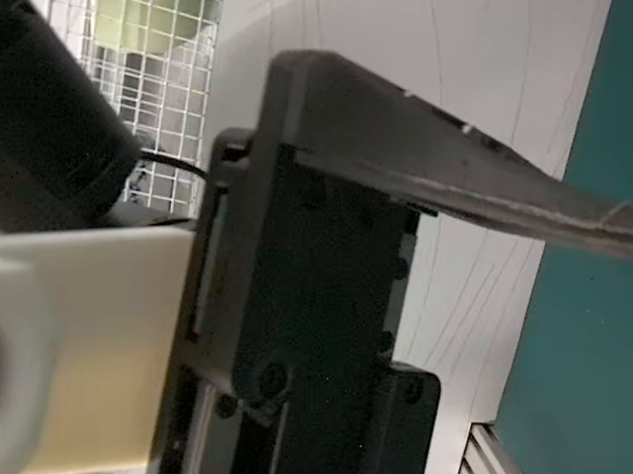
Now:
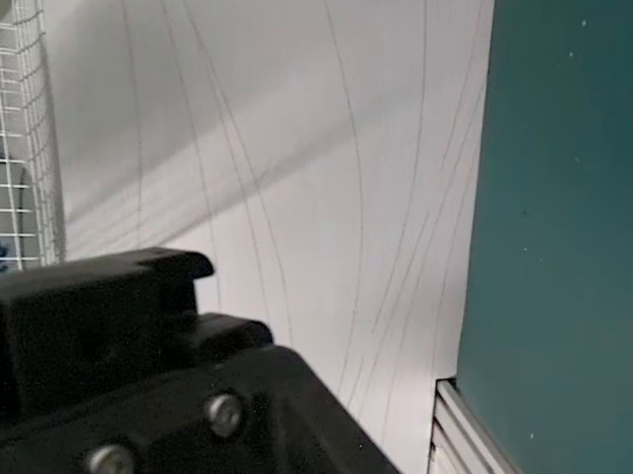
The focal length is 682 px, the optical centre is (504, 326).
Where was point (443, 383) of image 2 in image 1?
[478, 427]
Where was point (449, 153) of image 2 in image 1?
hidden
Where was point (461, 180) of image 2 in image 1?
[528, 243]
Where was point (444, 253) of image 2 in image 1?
[501, 306]
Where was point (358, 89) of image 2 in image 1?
hidden
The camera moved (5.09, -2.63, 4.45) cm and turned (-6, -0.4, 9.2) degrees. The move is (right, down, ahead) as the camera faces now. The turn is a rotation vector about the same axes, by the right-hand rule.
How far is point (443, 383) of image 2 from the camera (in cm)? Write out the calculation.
In image 1: (478, 427)
Lens distortion: small, but non-square pixels can throw off triangulation
Estimated depth ≈ 68.2 cm
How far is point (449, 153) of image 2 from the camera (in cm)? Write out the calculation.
In image 1: hidden, so can't triangulate
Estimated depth ≈ 63.0 cm
